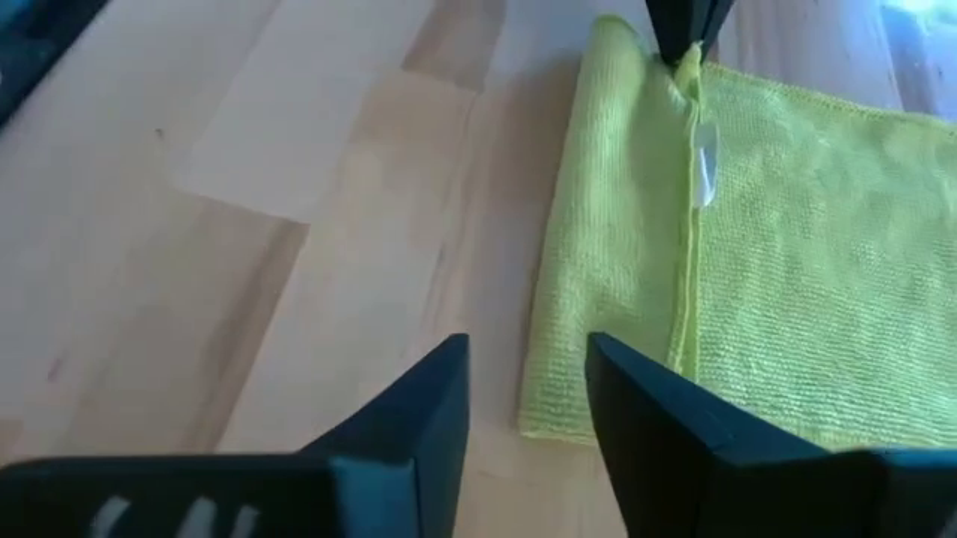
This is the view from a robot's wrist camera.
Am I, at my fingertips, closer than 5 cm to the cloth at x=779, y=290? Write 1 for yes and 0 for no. 0
